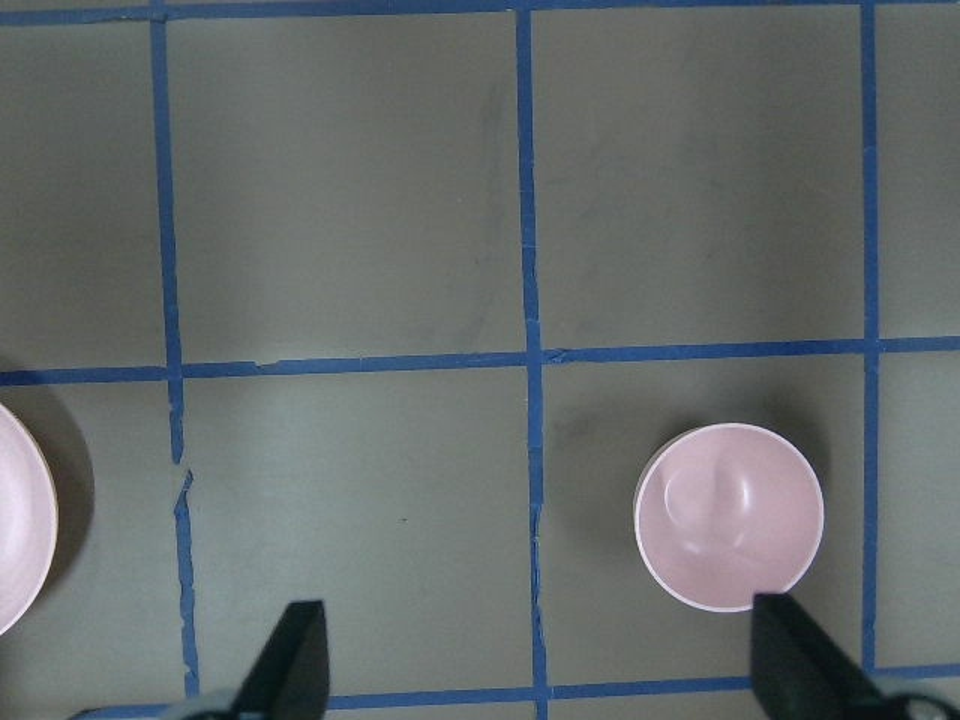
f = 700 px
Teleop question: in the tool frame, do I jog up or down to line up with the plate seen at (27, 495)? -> down
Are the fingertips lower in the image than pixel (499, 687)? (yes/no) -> no
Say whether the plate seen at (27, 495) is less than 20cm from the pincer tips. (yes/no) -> no
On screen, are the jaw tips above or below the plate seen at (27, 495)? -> below
